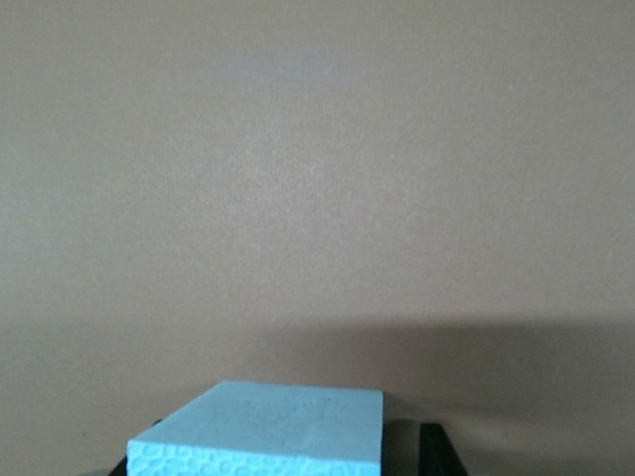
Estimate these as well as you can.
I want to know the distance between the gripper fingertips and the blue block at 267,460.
I estimate 6.7cm.
